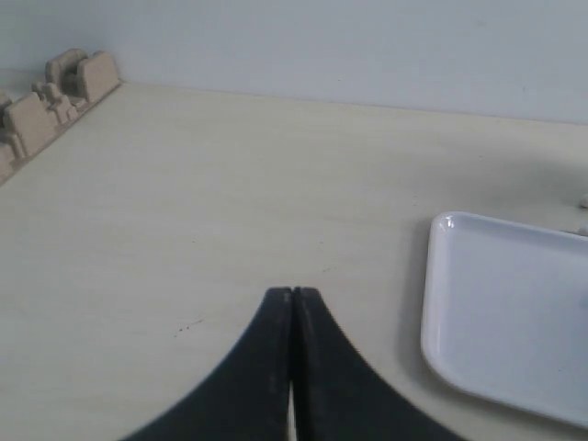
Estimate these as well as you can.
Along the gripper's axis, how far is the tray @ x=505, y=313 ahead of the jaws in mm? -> 197 mm.
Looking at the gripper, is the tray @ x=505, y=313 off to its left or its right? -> Right.
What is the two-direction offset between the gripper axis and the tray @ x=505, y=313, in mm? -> 162 mm right; 133 mm down.
